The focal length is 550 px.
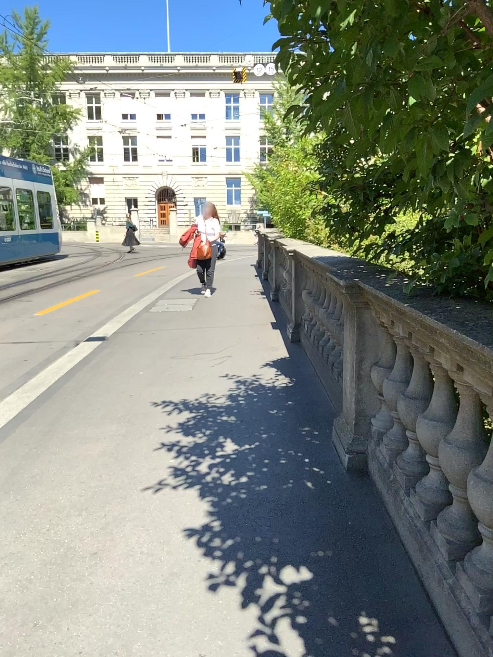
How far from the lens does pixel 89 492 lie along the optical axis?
2.91 metres

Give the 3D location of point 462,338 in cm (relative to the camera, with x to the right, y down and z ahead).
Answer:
(57, 3, 146)

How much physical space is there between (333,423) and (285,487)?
65 cm

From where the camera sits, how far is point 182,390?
4.56 metres

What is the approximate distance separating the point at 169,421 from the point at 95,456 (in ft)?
2.20

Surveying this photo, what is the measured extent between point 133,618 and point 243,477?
44.1 inches

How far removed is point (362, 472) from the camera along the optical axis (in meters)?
2.94

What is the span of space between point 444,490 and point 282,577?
705 mm

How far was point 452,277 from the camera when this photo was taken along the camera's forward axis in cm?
209

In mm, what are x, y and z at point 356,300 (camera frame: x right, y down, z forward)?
(594, -143, 2994)

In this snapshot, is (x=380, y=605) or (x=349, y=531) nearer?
(x=380, y=605)

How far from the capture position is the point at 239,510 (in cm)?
264

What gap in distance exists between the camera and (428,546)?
6.68 ft

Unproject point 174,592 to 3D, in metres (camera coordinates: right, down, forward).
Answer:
(-0.27, 1.00, 2.07)

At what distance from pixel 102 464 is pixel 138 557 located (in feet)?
3.41

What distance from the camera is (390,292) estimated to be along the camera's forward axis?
7.59ft

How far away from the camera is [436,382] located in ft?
7.05

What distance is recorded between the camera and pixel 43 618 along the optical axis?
77.8 inches

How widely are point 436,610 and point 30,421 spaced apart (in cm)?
305
